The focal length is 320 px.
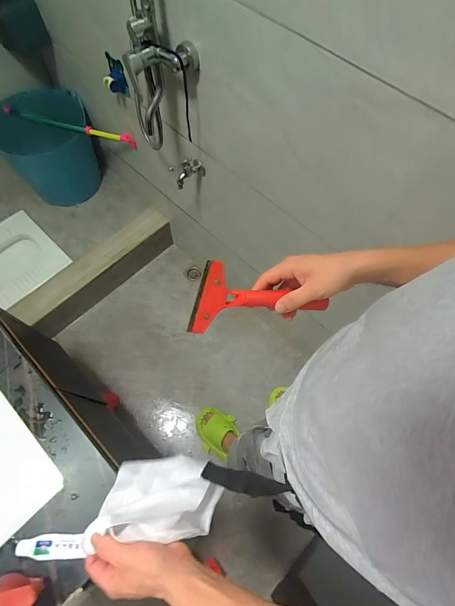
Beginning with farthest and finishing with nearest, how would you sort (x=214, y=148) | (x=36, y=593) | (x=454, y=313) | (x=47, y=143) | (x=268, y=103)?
(x=47, y=143)
(x=214, y=148)
(x=268, y=103)
(x=36, y=593)
(x=454, y=313)

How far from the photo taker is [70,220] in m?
1.57

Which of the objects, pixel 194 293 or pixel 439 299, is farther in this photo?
pixel 194 293

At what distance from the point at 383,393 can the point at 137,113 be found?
3.887 feet

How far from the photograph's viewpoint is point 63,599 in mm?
529

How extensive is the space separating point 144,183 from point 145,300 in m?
0.57

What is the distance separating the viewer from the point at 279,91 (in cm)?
69.3

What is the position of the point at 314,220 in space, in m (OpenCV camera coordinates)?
(0.208, -0.197, 0.752)

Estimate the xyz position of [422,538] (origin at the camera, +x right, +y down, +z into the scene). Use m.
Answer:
(0.115, 0.138, 0.185)

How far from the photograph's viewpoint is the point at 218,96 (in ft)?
2.65

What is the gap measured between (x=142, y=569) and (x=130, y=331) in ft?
4.10

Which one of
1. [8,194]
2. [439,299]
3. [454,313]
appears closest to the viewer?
[454,313]

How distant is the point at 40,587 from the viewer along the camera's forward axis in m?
0.49

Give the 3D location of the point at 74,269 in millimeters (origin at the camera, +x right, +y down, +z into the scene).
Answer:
(-686, -149, 1414)

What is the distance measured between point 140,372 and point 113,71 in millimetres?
1166

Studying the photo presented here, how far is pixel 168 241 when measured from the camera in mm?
1680

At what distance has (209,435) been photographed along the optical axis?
4.233 feet

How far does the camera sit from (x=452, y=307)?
25.8 centimetres

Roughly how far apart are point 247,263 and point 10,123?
1.11 m

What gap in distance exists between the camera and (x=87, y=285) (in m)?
1.42

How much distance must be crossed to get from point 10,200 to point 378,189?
1636mm

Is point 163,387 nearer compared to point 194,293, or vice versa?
point 163,387

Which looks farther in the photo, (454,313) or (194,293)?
(194,293)
